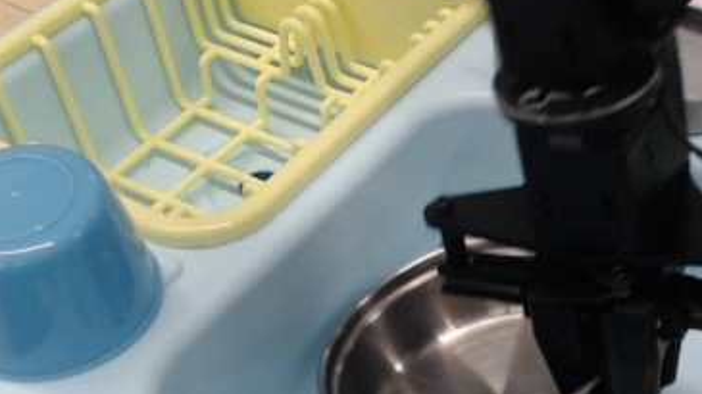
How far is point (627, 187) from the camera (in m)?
0.282
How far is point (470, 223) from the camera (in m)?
0.318
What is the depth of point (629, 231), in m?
0.290
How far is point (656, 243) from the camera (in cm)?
29.6
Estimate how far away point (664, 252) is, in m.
0.292
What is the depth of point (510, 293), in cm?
33.0
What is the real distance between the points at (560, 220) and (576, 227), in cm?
0.4
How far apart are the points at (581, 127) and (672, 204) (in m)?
0.052
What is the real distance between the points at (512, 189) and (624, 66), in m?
0.067
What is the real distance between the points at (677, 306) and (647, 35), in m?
0.079
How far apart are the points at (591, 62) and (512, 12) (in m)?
0.021
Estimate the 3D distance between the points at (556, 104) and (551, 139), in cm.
1.3
